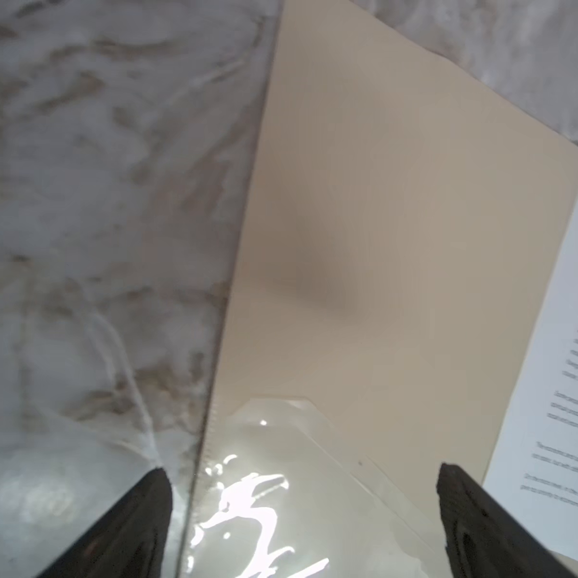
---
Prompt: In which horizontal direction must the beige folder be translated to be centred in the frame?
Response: Left

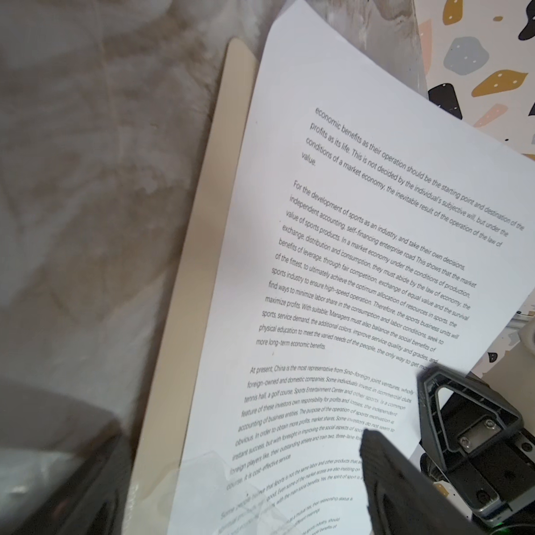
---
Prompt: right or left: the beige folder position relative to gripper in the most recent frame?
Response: Left

